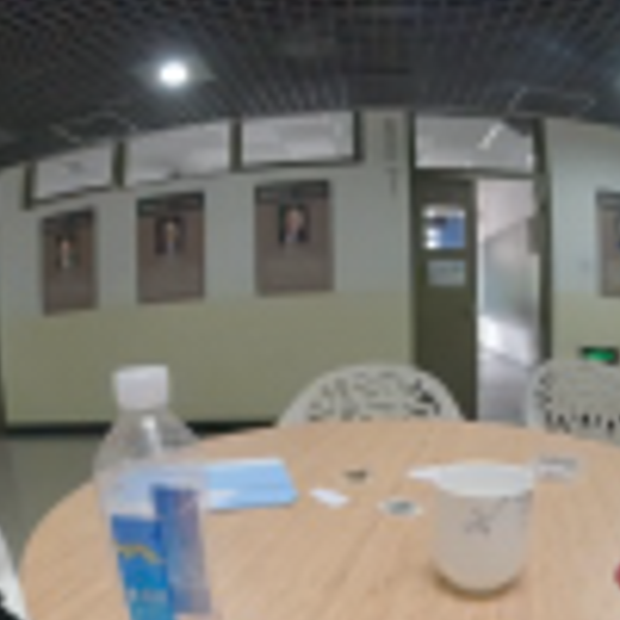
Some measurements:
Of the white cup @ (480,530) and the surface at (610,263), the lower depth value goes to the white cup @ (480,530).
Of the surface at (96,288) and the surface at (65,468), the lower depth value goes to the surface at (65,468).
Of the surface at (412,83) and the surface at (232,220), the lower depth value goes to the surface at (412,83).
The vector from the surface at (412,83) to the white cup @ (480,530) has a length of 367 centimeters.
The distance from the camera to the surface at (455,356) is 430 centimeters.
